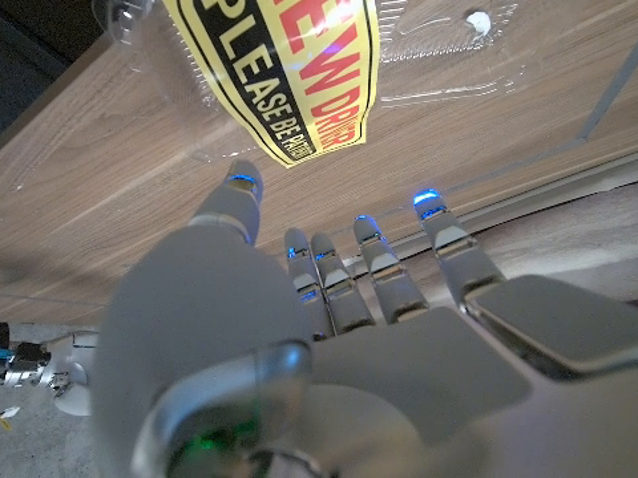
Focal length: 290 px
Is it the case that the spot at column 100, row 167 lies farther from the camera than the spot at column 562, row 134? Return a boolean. False
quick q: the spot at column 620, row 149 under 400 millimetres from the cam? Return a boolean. False
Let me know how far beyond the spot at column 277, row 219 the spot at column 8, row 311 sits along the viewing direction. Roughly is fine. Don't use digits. One hundred two millimetres
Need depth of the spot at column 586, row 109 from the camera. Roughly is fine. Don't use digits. Four hundred thirty-six millimetres
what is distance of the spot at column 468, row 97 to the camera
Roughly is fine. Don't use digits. Three hundred fifty-seven millimetres
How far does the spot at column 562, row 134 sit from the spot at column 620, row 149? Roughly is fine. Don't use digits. One hundred sixty-eight millimetres
